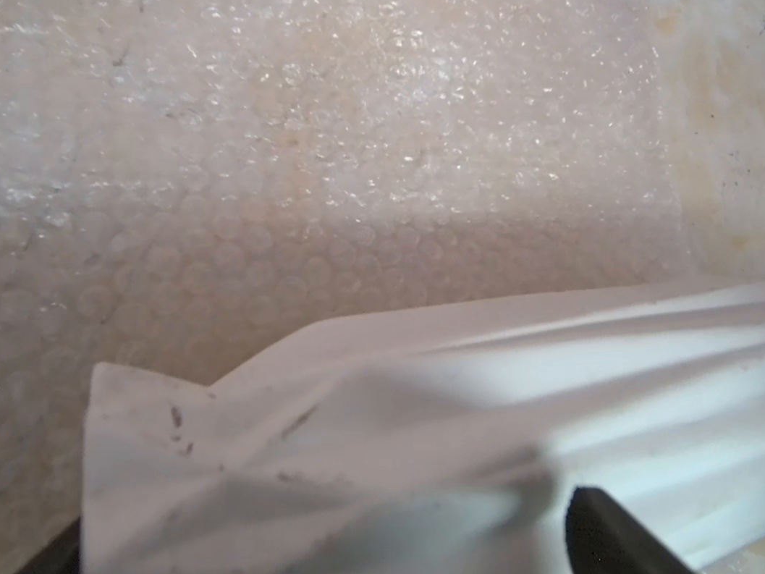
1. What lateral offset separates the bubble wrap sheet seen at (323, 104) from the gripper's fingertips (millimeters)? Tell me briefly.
Should be 10 mm to the left.
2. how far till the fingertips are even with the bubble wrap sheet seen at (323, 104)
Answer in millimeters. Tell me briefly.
121 mm more.
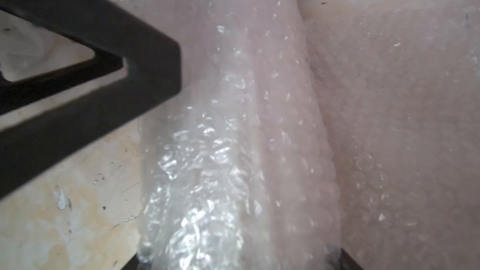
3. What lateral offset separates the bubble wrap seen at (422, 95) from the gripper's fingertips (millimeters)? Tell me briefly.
Should be 128 mm to the right.
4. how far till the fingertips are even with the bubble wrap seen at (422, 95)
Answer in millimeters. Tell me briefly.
83 mm more.
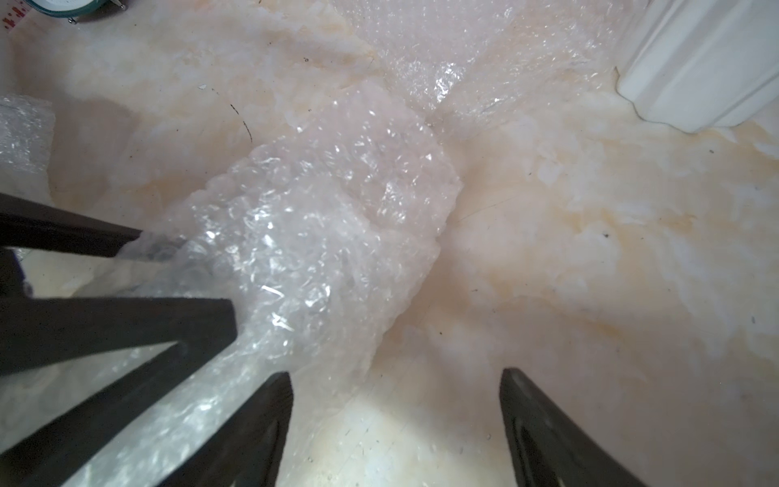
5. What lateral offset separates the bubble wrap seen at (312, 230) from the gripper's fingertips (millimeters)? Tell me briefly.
Should be 31 mm to the left.
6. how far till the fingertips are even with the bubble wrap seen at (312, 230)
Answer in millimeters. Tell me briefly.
32 mm more.
